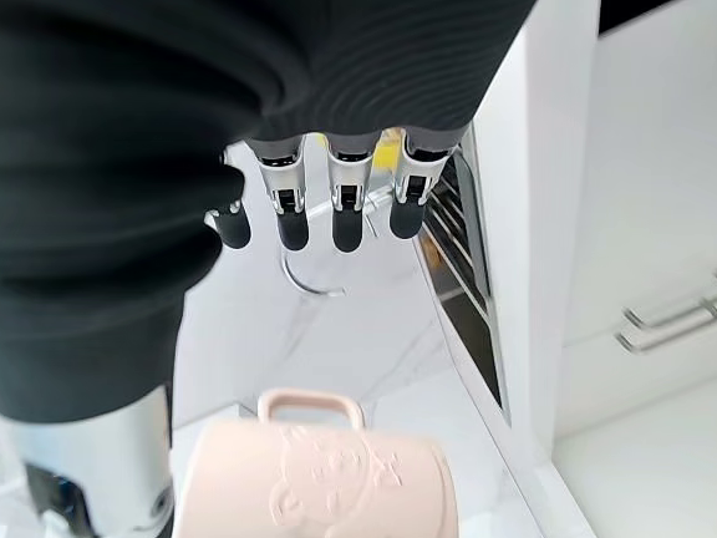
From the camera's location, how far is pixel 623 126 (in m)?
0.308

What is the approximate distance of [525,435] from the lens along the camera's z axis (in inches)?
27.68

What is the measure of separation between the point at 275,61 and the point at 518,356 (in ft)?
1.699

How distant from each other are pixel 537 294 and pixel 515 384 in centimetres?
26.3

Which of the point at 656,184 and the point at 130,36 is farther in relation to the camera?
the point at 656,184

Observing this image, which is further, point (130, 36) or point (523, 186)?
point (523, 186)

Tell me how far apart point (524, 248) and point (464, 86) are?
271 mm

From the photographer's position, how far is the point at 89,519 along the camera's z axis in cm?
6.1

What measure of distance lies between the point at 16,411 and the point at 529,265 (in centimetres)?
35.2

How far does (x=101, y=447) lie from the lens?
0.058 meters

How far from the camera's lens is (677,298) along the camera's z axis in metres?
0.530

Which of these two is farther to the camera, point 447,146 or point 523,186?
point 523,186

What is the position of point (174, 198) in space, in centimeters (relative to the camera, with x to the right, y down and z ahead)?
(-2.6, -1.0, 5.4)

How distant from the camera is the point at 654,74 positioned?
0.923 feet

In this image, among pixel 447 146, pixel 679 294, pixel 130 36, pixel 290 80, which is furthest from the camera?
pixel 679 294

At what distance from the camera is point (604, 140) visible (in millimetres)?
314

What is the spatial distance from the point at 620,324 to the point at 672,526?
522mm

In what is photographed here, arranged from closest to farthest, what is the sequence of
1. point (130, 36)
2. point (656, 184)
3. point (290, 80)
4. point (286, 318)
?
point (130, 36) → point (290, 80) → point (656, 184) → point (286, 318)

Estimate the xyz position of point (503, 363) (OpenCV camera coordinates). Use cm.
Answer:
(22.2, 14.5, 61.3)

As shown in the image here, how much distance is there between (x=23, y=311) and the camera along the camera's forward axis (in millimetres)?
46

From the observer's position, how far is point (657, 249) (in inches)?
17.26

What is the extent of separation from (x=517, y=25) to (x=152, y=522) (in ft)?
0.367

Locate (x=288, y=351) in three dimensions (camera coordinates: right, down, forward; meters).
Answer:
(-0.244, 0.289, 1.338)
